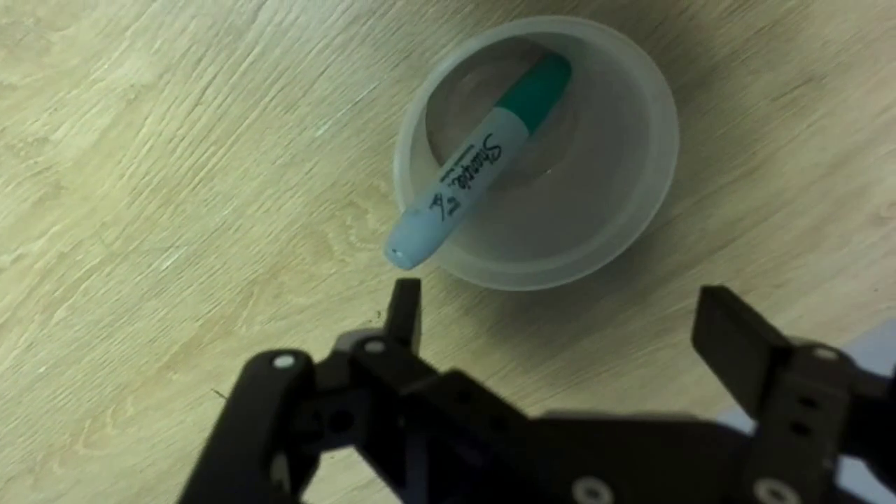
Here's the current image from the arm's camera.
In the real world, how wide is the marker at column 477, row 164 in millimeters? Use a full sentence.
The physical width of the marker at column 477, row 164 comes out to 22mm.
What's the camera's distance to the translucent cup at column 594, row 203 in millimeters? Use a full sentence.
In this image, the depth of the translucent cup at column 594, row 203 is roughly 288mm.
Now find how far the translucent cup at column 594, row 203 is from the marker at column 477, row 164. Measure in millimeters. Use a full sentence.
In the real scene, the marker at column 477, row 164 and the translucent cup at column 594, row 203 are separated by 88mm, point to point.
